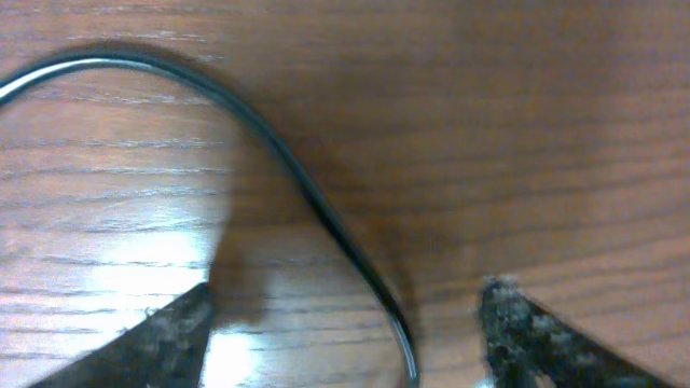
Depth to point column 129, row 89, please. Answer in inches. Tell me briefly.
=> Measured from the camera, point column 129, row 89 is 3.4 in away.
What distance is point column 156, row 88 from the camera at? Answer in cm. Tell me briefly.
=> Point column 156, row 88 appears at a camera distance of 8.8 cm.
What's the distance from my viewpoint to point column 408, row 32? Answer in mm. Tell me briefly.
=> The depth of point column 408, row 32 is 89 mm.
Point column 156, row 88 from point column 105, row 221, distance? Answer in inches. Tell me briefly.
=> The straight-line distance between point column 156, row 88 and point column 105, row 221 is 1.5 in.
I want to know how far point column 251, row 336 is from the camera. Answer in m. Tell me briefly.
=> In this image, the depth of point column 251, row 336 is roughly 0.103 m.
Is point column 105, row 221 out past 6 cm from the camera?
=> Yes
